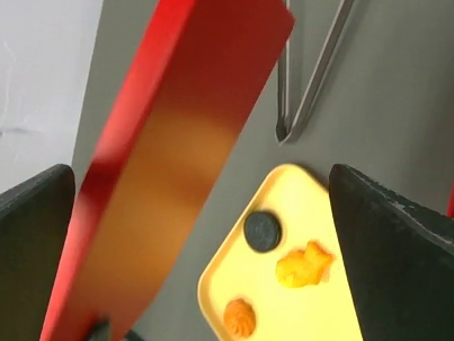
[request] If the camera pans right, does the yellow tray at pixel (305, 338) leave the frame earlier or later than whatever is at the centre right now?
[reply] Later.
[request] To centre the yellow tray at pixel (305, 338) in the frame, would a left or right pan of the camera help?
[reply] Right.
[request] To get the black cookie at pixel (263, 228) farther from the gripper, should someone slide it left or right in the camera image?
[reply] Right.
